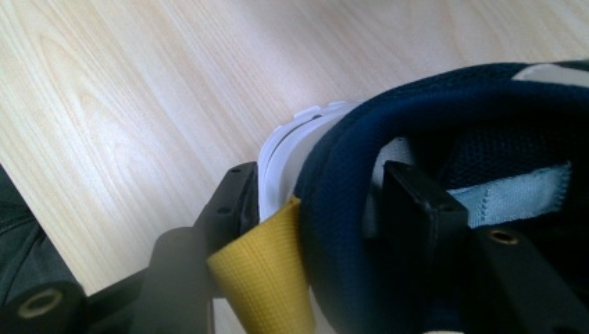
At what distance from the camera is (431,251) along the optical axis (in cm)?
7.1

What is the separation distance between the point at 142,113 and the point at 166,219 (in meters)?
0.06

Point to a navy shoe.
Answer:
(347,139)

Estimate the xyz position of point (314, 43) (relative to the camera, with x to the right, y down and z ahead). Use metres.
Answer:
(0.011, -0.064, 0.158)

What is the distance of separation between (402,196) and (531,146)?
1.81 inches

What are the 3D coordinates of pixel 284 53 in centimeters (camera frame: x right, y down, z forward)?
(-0.5, -6.0, 16.1)

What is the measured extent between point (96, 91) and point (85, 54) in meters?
0.02

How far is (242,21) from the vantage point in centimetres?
16.3

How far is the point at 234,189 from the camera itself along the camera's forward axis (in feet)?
0.28

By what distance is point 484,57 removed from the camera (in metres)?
0.15

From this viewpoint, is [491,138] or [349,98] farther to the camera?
[349,98]

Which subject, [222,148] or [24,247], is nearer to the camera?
[222,148]

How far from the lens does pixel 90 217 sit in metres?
0.18

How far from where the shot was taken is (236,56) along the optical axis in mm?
164

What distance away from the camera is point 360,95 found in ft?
0.51

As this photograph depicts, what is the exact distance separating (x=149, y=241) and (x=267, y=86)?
0.370 feet

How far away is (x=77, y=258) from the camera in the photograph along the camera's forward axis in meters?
0.18

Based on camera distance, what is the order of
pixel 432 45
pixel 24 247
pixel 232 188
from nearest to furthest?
1. pixel 232 188
2. pixel 432 45
3. pixel 24 247
